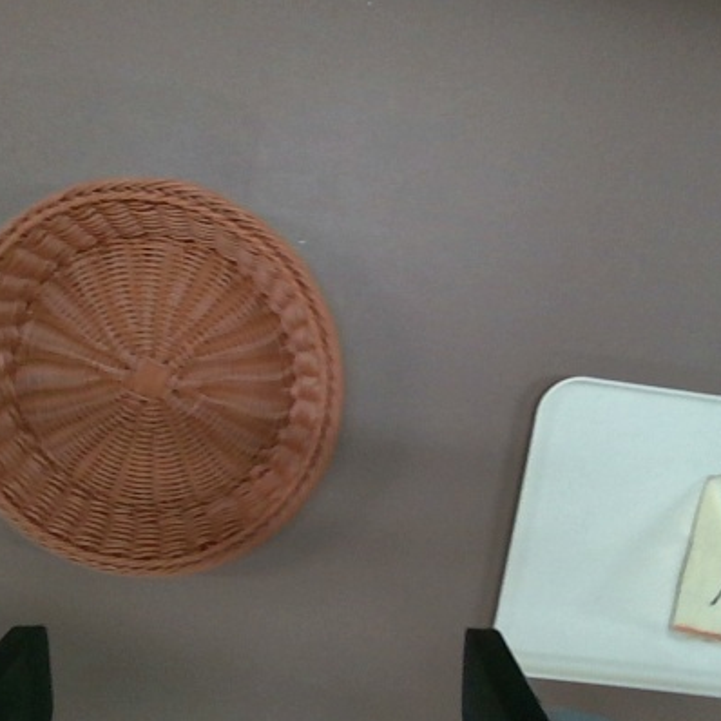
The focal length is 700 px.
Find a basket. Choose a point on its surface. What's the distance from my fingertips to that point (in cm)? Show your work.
Where the fingertips would meet: at (262, 636), depth ≈ 16.3 cm
Basket: at (142, 365), depth ≈ 54.8 cm
Forward = object depth - fingertip depth = 54.8 - 16.3 = 38.5 cm
Right of the fingertips ≈ -12.2 cm
Down from the fingertips ≈ -8.9 cm
Straight-line distance = √(forward² + right² + down²) = √(38.5² + (-12.2)² + (-8.9)²) = 41.4 cm
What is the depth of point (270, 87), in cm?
53.0
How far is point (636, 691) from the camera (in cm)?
62.9
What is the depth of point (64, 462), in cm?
56.0
